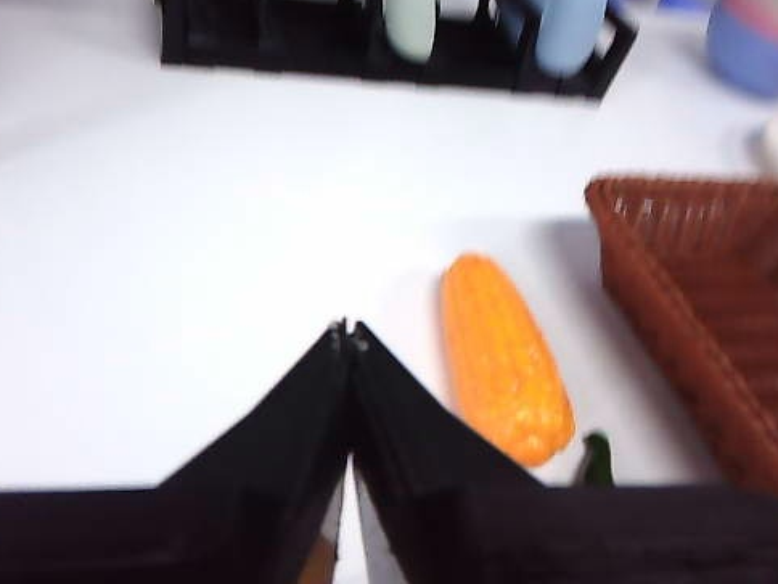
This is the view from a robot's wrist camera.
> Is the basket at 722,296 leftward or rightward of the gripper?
right
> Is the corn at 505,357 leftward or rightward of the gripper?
right
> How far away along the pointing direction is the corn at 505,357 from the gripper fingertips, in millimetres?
188 millimetres
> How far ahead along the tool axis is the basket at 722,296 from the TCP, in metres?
0.313 metres
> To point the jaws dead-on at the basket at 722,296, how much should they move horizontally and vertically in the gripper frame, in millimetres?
right 245 millimetres, down 157 millimetres
